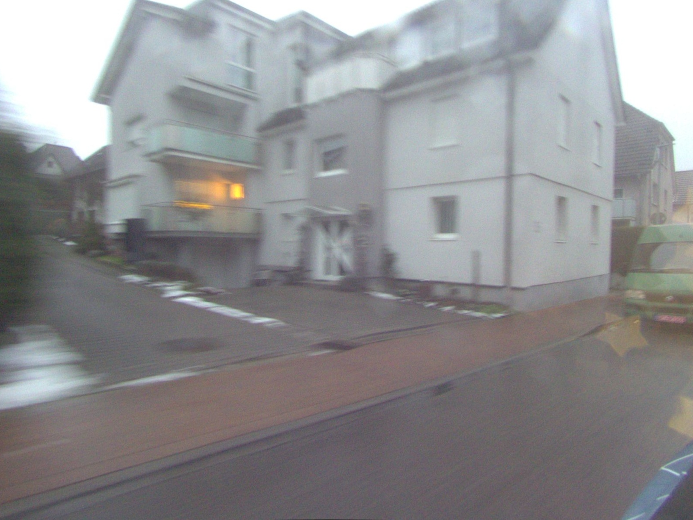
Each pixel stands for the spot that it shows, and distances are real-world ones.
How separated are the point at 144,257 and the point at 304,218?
21.3 ft

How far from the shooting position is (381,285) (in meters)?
12.8

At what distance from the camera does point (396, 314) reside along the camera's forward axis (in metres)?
9.47

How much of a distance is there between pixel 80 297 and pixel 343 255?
7670mm

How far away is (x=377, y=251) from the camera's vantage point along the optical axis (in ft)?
44.8

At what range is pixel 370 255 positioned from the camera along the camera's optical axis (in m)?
13.5

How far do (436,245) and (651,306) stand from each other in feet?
17.2

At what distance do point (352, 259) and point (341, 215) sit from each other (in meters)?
1.59

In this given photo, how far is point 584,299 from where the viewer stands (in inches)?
553

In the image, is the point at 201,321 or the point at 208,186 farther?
the point at 208,186

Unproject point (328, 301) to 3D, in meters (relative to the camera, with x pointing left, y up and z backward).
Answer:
(0.45, -1.00, -10.88)

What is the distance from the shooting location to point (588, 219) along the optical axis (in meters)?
14.1

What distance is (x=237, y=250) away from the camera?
61.5ft

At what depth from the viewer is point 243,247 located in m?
18.4

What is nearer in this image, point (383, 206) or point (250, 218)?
point (383, 206)

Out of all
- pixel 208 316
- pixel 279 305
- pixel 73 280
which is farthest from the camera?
pixel 73 280

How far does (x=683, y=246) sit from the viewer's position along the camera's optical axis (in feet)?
35.7

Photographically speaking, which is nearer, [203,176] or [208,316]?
[208,316]

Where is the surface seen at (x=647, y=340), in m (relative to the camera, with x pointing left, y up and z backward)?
(-5.57, -1.43, -8.22)

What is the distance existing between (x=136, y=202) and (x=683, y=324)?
1837 centimetres

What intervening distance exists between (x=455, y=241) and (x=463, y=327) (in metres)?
4.25

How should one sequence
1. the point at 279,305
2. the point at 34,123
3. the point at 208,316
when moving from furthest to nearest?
1. the point at 279,305
2. the point at 208,316
3. the point at 34,123

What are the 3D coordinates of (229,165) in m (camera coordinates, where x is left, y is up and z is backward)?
(4.78, 3.71, -17.33)
